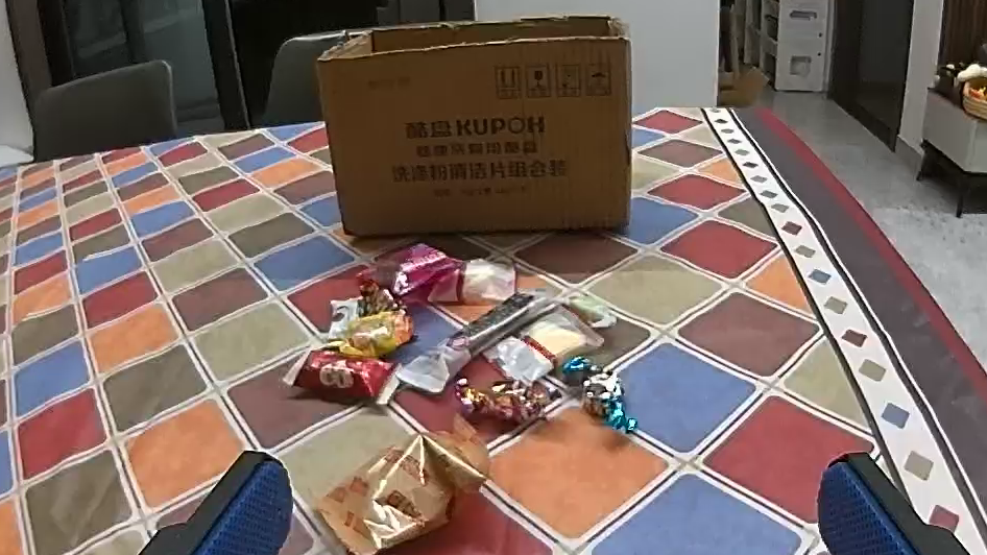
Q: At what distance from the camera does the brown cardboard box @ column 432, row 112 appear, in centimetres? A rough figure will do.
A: 45cm.
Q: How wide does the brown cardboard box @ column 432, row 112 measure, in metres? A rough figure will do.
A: 0.23m.
